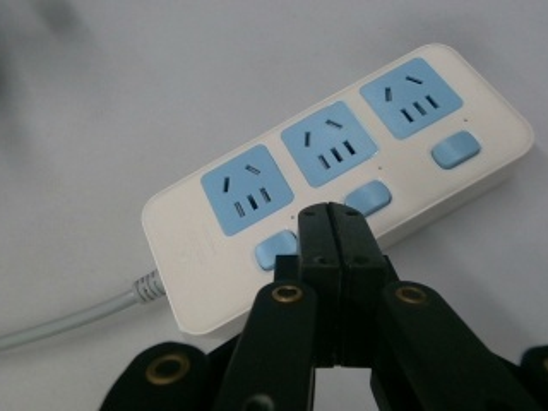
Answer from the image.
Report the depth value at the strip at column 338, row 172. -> 15.9 cm
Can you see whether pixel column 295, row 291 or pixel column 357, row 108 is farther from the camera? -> pixel column 357, row 108
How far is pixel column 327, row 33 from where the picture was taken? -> 22.8 cm
